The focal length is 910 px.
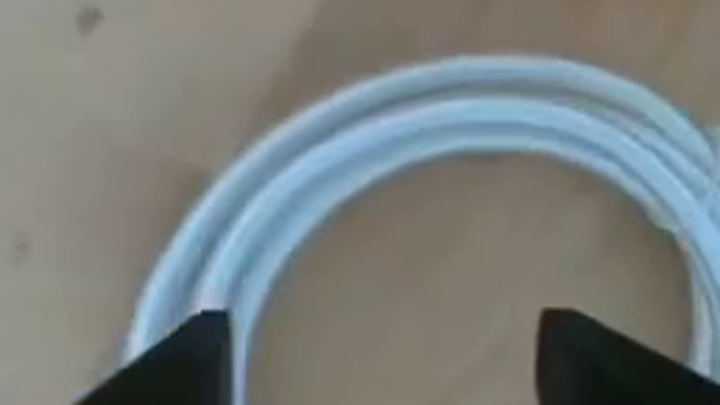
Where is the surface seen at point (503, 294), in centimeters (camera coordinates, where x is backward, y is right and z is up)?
(-17.9, 2.8, -1.8)

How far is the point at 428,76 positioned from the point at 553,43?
0.112 ft

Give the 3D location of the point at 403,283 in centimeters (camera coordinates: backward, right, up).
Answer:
(-17.2, 0.8, -1.5)

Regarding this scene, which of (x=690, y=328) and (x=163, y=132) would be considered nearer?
(x=163, y=132)

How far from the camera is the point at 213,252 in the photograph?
15.3 centimetres

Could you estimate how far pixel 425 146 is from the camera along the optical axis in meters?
0.160

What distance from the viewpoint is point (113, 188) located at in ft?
0.528

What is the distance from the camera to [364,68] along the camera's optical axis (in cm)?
17.4

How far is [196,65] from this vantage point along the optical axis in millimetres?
159

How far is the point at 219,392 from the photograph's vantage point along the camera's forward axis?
90mm

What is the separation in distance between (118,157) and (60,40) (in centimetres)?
2.3

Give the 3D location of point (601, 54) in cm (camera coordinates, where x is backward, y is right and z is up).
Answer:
(-18.5, 4.8, 3.0)

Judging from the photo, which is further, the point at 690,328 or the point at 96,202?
the point at 690,328

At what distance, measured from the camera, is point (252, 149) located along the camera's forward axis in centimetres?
15.5

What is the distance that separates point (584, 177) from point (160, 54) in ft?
0.290

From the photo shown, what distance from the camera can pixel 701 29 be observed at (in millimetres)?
188

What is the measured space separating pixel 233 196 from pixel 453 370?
0.057m

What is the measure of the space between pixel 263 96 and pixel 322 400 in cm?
5.9

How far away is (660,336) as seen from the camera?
196 mm

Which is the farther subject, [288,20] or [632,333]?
[632,333]
